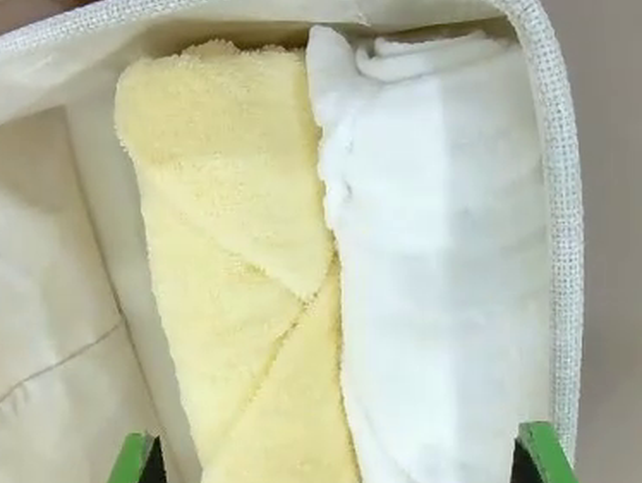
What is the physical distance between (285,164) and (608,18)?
14.7cm

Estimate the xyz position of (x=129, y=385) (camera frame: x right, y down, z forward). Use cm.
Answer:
(-10.3, 7.7, 31.7)

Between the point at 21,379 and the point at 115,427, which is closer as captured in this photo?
the point at 21,379

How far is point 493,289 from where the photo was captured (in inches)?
7.03

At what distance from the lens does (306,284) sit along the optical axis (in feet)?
0.726

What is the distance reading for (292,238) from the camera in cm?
21.4

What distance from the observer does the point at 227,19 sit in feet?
0.527

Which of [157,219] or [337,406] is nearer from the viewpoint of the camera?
[157,219]

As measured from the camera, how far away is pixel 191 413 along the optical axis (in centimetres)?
24.8

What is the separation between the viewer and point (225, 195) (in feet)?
0.673

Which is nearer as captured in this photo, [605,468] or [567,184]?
[567,184]

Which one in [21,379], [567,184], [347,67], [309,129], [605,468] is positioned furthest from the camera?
[605,468]

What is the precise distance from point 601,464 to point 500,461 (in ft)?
0.477

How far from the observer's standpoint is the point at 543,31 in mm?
112

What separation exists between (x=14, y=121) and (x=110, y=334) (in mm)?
120

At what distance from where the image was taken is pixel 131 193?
292mm

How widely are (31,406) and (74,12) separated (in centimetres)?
19.5

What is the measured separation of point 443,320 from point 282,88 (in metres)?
0.090

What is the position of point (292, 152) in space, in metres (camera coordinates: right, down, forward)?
(-0.009, -0.029, 0.203)

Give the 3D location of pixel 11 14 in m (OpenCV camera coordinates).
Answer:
(-0.153, -0.114, 0.268)

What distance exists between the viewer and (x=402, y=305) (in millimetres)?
194

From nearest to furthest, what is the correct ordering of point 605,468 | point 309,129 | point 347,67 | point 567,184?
point 567,184 < point 347,67 < point 309,129 < point 605,468

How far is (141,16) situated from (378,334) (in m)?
0.125
